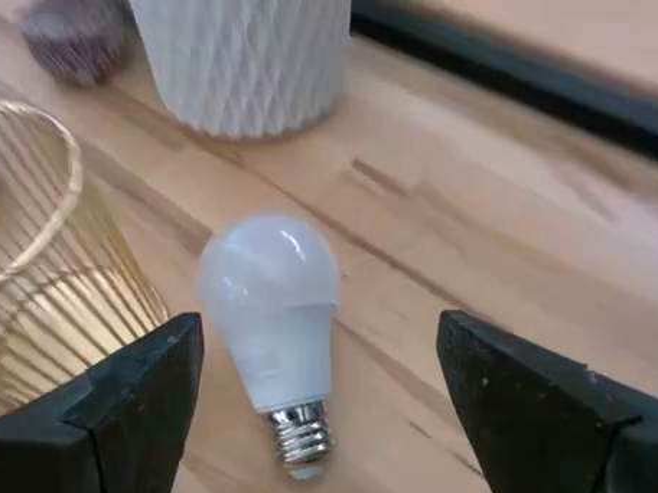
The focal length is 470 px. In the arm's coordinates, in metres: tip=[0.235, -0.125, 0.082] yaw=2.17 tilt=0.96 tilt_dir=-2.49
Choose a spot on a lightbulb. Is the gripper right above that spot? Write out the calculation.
Lightbulb: pixel (272, 335)
Spot straight below the gripper: (328, 418)
Error right in the image: about -0.019 m
Error up in the image: about 0.026 m
Image right, in the arm's axes = (cos(yaw), sin(yaw)) = (cos(2.17), sin(2.17)) = (-0.564, 0.826)
Image up, in the arm's axes = (-sin(yaw), cos(yaw)) = (-0.826, -0.564)
Move = error right * image right + error up * image up = -0.019 * (-0.564, 0.826) + 0.026 * (-0.826, -0.564) = (-0.011, -0.030) m
Target = tip + move = (0.235, -0.125) + (-0.011, -0.030) = (0.224, -0.155) m
Distance to move = sqrt((-0.011)^2 + (-0.030)^2) = 0.032 m
Lined up (within 0.02 m)? 0.032 >= 0.02, so no
